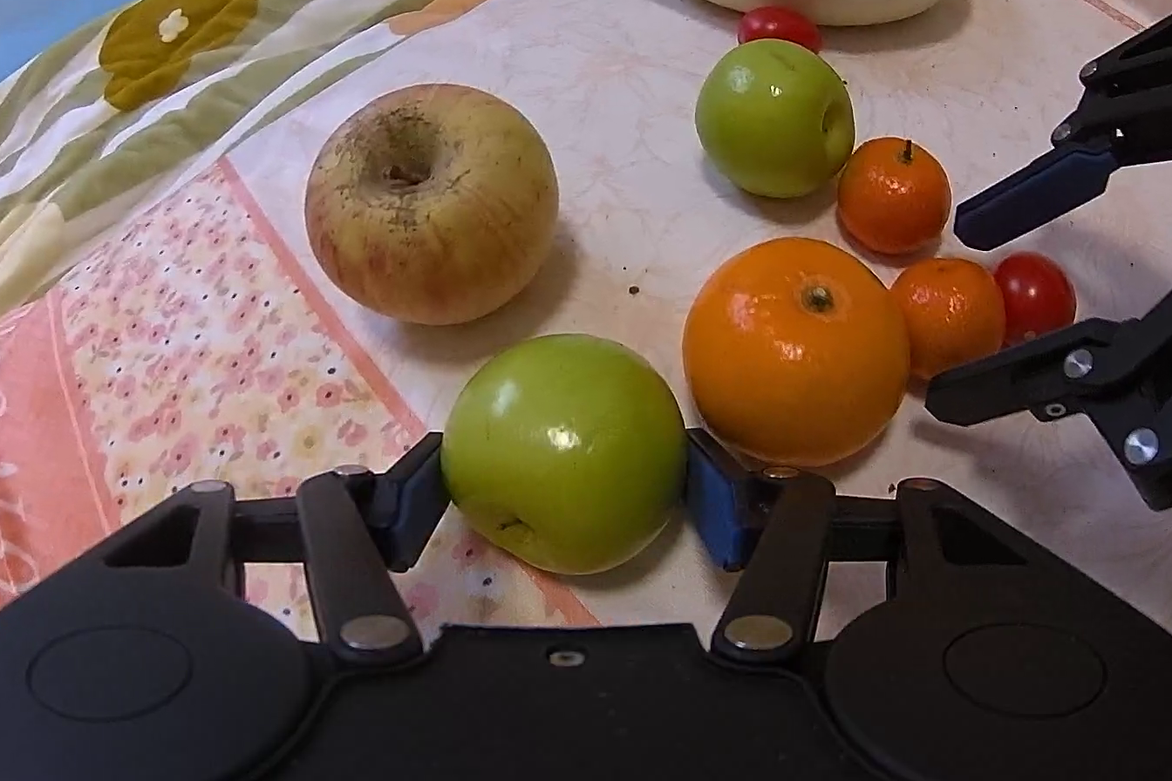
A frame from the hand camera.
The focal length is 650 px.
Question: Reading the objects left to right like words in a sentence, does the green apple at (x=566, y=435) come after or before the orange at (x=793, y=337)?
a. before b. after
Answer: a.

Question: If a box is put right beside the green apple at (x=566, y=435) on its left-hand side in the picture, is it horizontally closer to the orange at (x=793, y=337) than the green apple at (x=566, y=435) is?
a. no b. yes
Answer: a.

